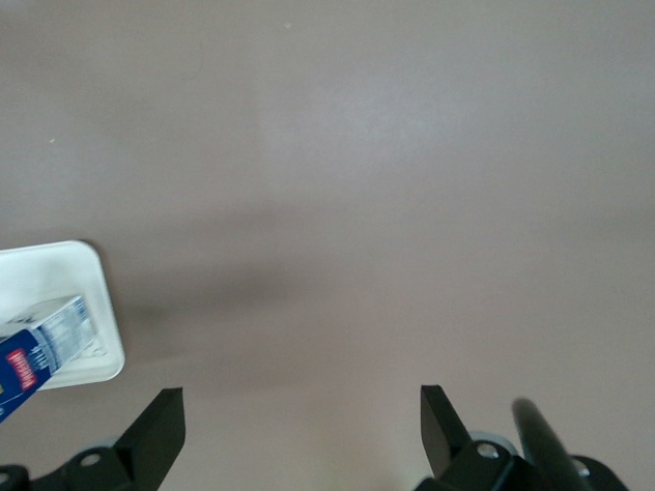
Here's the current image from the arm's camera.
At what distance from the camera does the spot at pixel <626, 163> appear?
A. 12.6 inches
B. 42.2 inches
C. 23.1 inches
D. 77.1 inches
C
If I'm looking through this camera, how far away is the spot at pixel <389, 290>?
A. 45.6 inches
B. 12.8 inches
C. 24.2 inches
C
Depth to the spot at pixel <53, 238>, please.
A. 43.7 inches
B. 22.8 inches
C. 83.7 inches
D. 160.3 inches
B
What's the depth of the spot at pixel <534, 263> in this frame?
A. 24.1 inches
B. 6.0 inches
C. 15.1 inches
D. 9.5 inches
A
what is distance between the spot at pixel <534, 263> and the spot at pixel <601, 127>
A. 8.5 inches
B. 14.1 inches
A
